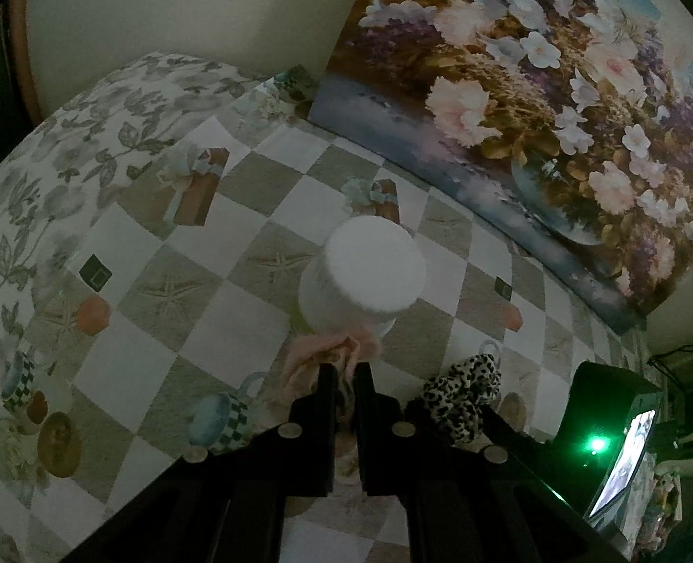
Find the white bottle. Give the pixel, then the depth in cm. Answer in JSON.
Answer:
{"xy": [366, 277], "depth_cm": 13.2}

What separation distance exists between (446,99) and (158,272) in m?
0.32

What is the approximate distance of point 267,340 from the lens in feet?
0.69

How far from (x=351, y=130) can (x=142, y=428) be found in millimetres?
356

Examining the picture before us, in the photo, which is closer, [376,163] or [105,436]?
[105,436]

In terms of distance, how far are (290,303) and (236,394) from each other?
8.0 cm

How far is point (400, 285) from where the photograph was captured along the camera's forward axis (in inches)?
5.35

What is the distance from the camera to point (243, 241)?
0.776 feet

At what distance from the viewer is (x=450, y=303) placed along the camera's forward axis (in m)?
0.27

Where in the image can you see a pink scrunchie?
[327, 356]

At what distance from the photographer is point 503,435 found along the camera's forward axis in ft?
0.59

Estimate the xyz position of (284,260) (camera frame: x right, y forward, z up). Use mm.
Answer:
(-50, 240, 17)

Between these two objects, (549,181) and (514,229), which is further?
(514,229)

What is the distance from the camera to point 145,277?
7.69 inches

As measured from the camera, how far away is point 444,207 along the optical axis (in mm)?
326

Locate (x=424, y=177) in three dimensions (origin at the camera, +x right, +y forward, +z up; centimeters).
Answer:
(9.3, 33.5, 12.3)

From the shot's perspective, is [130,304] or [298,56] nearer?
[130,304]

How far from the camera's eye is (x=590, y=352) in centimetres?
30.7

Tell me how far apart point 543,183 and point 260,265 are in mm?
319
